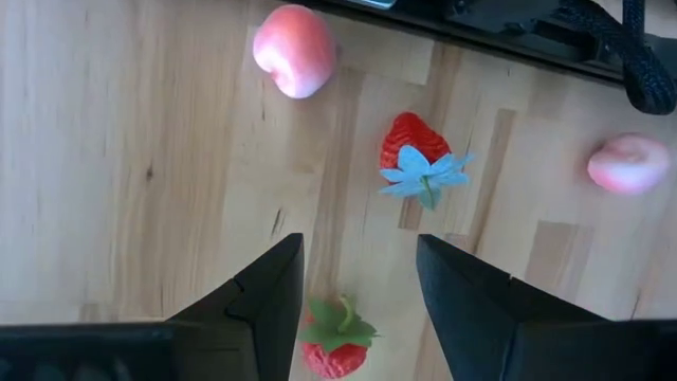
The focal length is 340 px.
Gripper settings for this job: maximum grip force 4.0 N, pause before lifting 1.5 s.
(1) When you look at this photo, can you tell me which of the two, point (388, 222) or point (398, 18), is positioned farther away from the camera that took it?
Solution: Point (388, 222).
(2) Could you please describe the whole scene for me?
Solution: A light wooden surface made of joined strips fills most of the view, with two red strawberries and two pinkish, peach-like fruits spread across it. Two black gripper fingers reach in from the bottom edge. Some black equipment with a dark braided cable sits along the top right.
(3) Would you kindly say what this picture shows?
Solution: It shows a robot gripper's black fingers over a wooden surface with toy-like strawberries and peach-like fruits on it.
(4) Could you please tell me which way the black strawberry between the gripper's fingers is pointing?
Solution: The strawberry between the fingers is actually red, not black.
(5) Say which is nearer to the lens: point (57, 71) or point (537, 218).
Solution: Point (57, 71).
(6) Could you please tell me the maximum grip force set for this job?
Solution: 4.0 N
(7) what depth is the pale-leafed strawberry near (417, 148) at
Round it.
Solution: 0.14 m.
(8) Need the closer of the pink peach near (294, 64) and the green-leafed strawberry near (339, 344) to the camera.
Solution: The pink peach.
